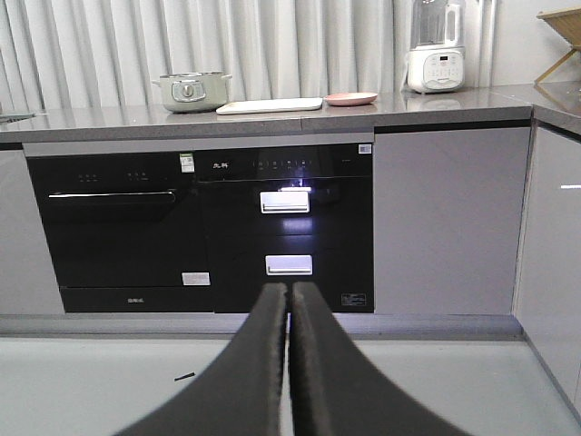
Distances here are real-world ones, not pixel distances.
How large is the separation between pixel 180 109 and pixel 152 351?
0.908m

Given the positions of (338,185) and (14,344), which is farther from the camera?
(14,344)

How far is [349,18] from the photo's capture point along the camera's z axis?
186.7 centimetres

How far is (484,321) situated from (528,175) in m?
0.547

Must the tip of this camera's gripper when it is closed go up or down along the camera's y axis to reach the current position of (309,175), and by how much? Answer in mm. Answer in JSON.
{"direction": "up", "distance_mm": 121}

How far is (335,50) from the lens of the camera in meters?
1.957

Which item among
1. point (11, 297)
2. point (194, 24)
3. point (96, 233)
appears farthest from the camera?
point (194, 24)

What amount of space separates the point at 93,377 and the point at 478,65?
1902mm

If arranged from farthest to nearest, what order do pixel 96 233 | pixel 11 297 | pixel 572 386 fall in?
pixel 11 297 → pixel 96 233 → pixel 572 386

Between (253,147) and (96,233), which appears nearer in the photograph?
(253,147)

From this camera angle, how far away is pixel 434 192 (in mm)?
1456

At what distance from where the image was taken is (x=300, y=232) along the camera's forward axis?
1555mm

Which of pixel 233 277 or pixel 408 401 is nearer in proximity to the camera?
pixel 408 401

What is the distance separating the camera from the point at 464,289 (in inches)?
61.72

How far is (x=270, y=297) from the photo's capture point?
10.7 cm

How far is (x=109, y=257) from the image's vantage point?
5.451 ft

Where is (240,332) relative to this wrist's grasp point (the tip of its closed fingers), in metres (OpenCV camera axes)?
(-0.010, -0.005, -0.033)

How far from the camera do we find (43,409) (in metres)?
1.432

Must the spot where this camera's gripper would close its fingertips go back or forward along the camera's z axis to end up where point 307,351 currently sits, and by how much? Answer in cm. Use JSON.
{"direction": "back", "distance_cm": 3.7}

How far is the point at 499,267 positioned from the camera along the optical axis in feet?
5.001

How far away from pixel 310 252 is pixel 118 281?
0.733 metres

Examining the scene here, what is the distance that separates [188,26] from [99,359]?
141.5 centimetres

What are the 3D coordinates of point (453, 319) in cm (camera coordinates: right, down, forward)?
(58.2, 41.4, 161.6)

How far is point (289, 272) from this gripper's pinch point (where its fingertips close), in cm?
150.9

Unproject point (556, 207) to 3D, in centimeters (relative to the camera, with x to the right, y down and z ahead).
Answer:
(72.3, 1.1, 123.5)

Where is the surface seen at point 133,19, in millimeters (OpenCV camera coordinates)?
(-690, -812, 1997)

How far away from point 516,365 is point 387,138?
854 mm
